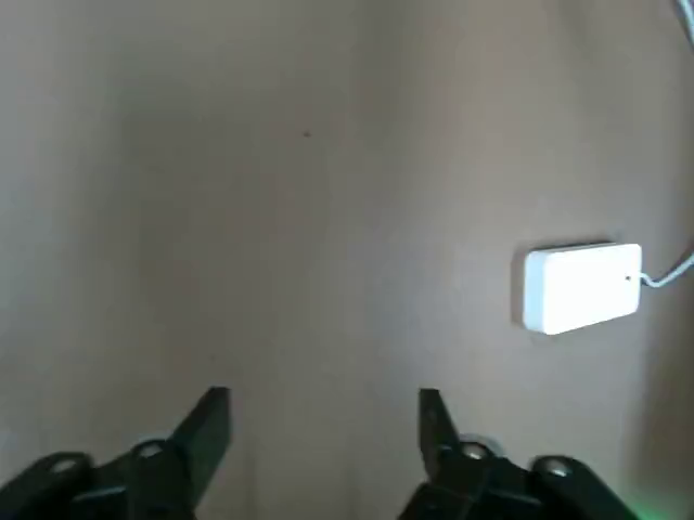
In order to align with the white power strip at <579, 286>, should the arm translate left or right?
right
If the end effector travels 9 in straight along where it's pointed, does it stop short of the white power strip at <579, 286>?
Yes.
